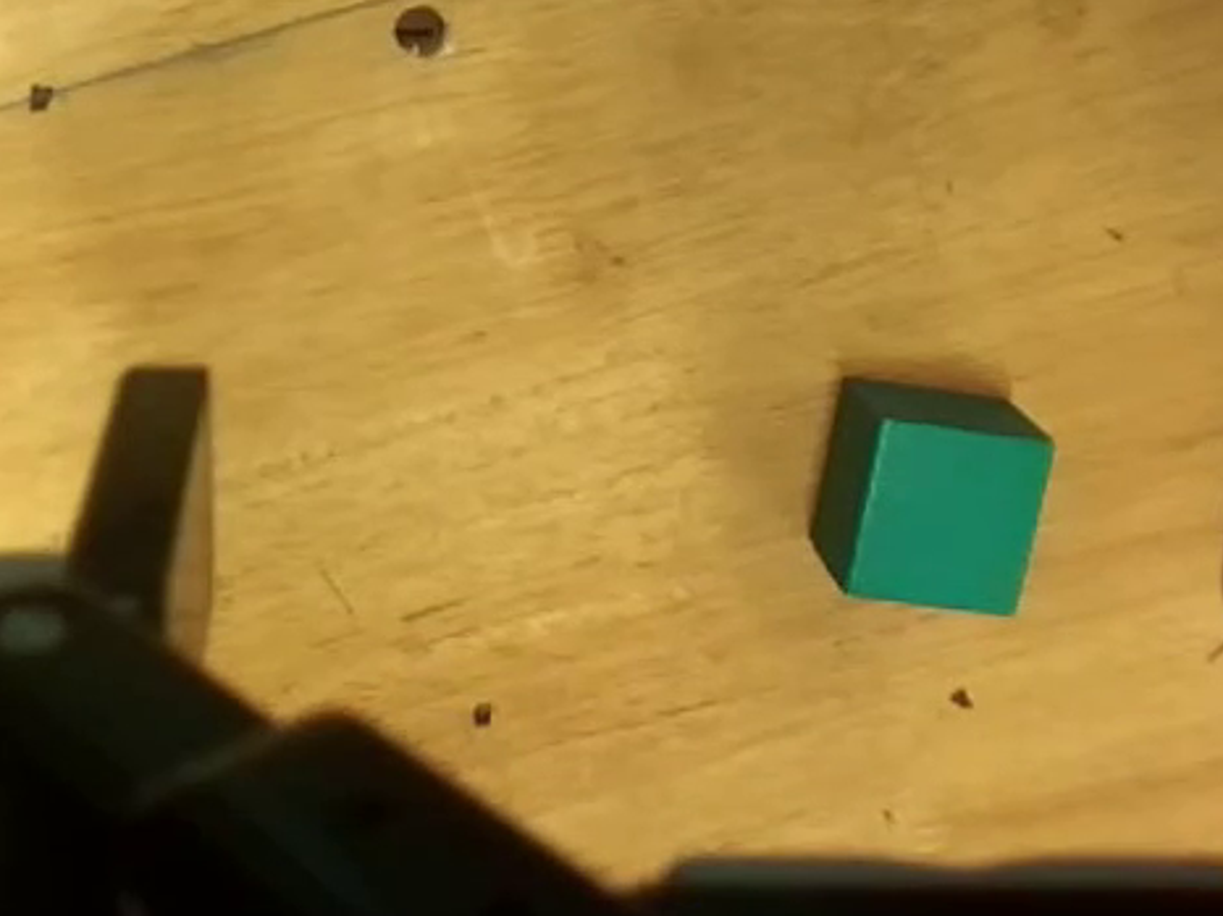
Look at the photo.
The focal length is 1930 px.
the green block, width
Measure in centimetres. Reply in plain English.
I'd put it at 3.7 cm.

